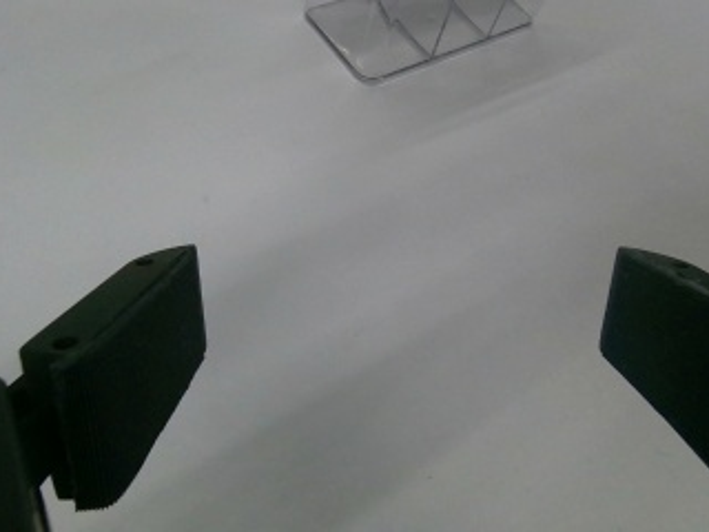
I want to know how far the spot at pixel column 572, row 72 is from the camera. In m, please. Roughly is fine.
0.26 metres.
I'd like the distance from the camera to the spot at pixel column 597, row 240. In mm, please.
209 millimetres.
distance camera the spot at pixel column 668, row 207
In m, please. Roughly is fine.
0.23 metres.
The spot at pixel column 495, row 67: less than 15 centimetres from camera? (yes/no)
No.
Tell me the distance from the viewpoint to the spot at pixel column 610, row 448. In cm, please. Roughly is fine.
17 centimetres.
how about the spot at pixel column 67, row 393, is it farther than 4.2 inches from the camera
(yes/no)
No.
